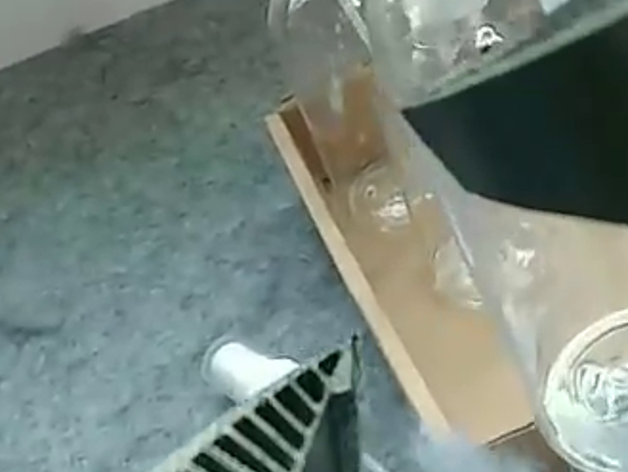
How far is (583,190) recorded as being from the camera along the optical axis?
0.217 ft

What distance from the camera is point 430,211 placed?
0.30 metres

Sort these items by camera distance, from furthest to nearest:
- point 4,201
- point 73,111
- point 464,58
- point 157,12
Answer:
1. point 157,12
2. point 73,111
3. point 4,201
4. point 464,58

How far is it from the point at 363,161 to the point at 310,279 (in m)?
0.05

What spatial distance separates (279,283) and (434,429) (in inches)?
4.37

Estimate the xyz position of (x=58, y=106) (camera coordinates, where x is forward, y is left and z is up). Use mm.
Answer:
(418, 120, 61)

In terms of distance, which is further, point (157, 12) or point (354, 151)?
point (157, 12)

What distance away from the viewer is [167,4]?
17.82 inches

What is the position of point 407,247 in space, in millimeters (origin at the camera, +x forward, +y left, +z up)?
(294, -32, -4)

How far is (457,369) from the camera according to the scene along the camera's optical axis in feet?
0.84

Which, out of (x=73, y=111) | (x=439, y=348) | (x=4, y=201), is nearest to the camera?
(x=439, y=348)

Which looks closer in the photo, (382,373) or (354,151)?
(382,373)

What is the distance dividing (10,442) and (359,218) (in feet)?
0.45

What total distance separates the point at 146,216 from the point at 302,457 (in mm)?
253

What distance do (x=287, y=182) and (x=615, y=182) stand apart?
27.7 centimetres

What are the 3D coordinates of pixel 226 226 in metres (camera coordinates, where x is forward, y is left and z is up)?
(0.330, 0.033, 0.004)

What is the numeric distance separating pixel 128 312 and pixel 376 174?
0.335 feet

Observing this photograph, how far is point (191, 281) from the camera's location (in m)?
0.32

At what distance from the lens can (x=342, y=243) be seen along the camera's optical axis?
25.1 centimetres

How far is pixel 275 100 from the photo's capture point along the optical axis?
0.37 metres

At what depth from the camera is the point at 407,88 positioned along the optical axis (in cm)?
9.8

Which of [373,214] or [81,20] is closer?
[373,214]

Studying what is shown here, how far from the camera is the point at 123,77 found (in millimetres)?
420
